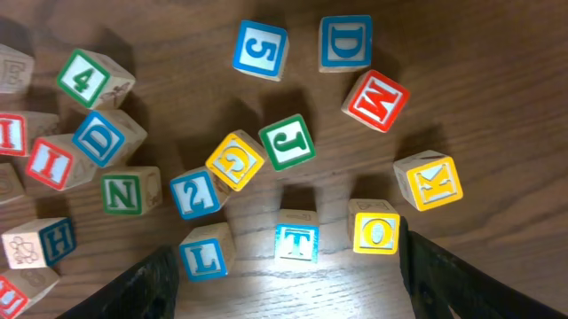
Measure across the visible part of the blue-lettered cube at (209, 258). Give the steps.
True span ≈ 3.9 cm
Edges: (201, 227), (214, 278)
Span in pixels = √((214 - 201)² + (278 - 227)²) = 53 px
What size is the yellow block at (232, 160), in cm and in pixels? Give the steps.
True span ≈ 3.0 cm
Edges: (217, 148), (252, 177)
Span in pixels = √((252 - 217)² + (177 - 148)²) = 45 px
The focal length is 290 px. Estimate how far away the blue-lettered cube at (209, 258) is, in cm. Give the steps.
Distance = focal length · true span / span in pixels = 290 · 3.9 / 53 = 21.3 cm
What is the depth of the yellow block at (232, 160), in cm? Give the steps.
Distance = focal length · true span / span in pixels = 290 · 3.0 / 45 = 19.3 cm
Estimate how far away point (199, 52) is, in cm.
21.4
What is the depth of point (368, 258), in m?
0.231
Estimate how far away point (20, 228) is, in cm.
22.5
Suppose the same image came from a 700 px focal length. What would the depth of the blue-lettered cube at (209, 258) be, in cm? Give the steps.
Distance = focal length · true span / span in pixels = 700 · 3.9 / 53 = 51.5 cm
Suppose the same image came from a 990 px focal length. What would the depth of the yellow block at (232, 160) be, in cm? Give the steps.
Distance = focal length · true span / span in pixels = 990 · 3.0 / 45 = 66.0 cm
